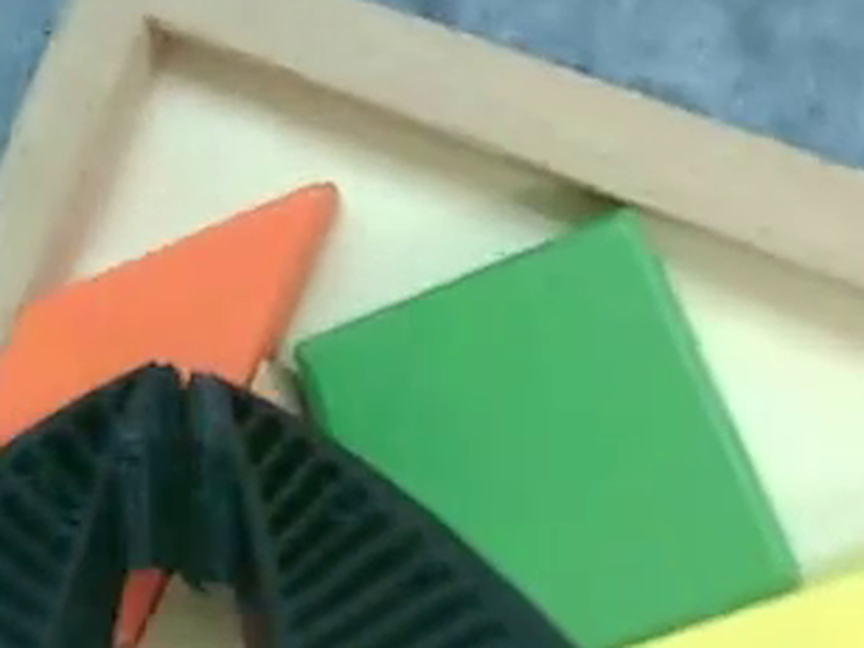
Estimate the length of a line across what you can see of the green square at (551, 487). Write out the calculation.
Physical size ≈ 3.4 cm
Endpoints: (462, 279), (620, 647)
Size in the image = √((620 − 462)² + (647 − 279)²) = 400 px
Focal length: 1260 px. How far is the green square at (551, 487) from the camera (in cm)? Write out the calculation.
Distance from the camera = focal length × physical size / size in the image = 1260 × 3.4 / 400 = 10.7 cm
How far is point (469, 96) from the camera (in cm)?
12.2
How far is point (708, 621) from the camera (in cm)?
10.8
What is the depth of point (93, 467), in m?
0.108
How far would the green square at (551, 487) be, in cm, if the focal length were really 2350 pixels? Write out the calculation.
Distance from the camera = focal length × physical size / size in the image = 2350 × 3.4 / 400 = 20.0 cm
